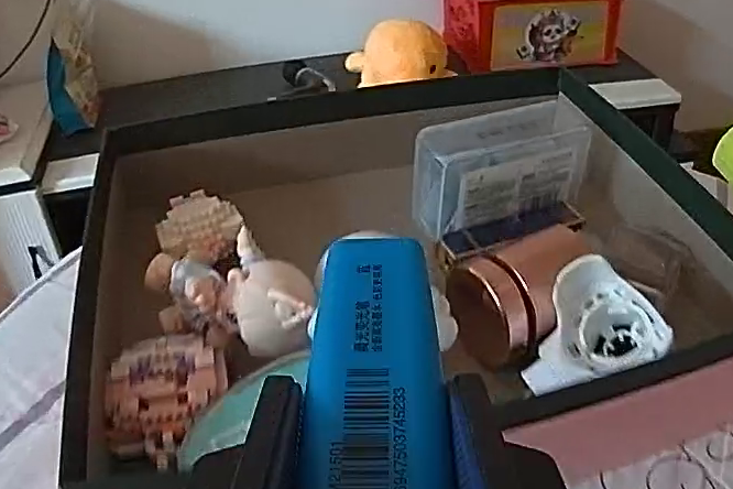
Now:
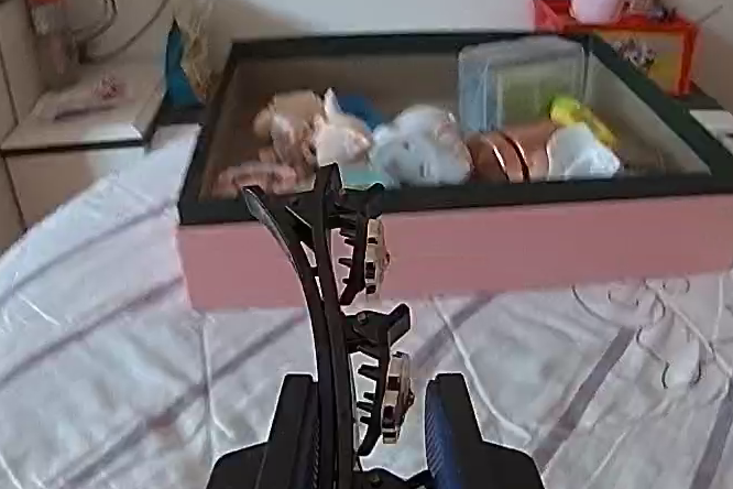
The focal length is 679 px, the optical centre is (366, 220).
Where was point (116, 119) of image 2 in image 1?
[1, 160]
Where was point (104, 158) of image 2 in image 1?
out of view
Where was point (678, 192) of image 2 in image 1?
out of view
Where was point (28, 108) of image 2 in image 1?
out of view
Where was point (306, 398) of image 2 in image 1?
on the gripper
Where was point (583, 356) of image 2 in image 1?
out of view
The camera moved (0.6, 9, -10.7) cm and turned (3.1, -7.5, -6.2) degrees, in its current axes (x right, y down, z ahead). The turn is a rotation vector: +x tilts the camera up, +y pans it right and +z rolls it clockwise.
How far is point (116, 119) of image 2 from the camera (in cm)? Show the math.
Same point in image 1: (1, 160)
Lens distortion: too large to triangulate
Estimated depth ≈ 120.3 cm
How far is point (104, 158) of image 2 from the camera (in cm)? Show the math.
Same point in image 1: out of view, so can't triangulate
Estimated depth ≈ 117.9 cm
